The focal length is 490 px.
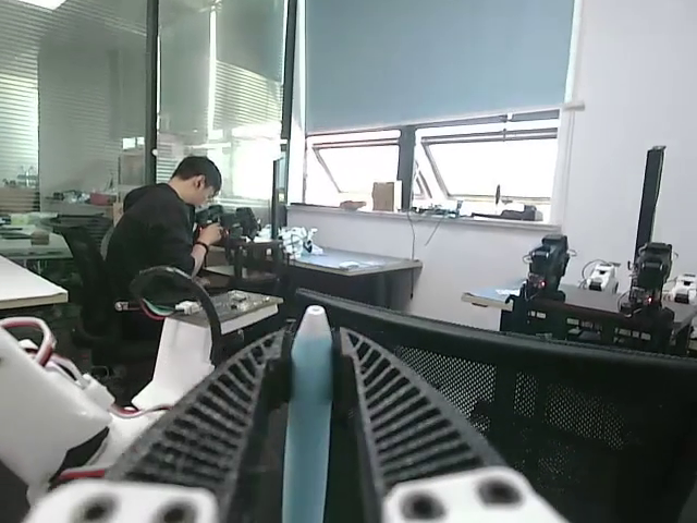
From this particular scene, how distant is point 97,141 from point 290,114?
1.188 m

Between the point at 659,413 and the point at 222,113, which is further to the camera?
the point at 222,113

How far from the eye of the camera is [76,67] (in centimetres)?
270.1

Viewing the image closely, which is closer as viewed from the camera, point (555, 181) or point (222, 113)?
point (555, 181)

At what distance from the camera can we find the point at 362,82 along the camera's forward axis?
3.015 metres

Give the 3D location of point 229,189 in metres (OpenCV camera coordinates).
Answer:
(-0.744, -0.455, 3.249)

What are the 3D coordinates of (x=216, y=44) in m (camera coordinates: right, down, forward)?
(-0.793, -1.346, 3.116)

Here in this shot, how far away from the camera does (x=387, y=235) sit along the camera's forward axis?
296.7 cm

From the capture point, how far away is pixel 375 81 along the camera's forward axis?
294.5 centimetres

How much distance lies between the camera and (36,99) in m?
2.606

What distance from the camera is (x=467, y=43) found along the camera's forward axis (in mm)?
2532

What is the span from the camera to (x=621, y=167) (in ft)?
6.816

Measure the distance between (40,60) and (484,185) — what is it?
7.929 feet

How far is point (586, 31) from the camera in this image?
2.153 meters

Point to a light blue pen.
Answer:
(308,436)

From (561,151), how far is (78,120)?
2506mm

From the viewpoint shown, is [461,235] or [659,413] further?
[461,235]

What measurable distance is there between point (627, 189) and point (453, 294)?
0.984m
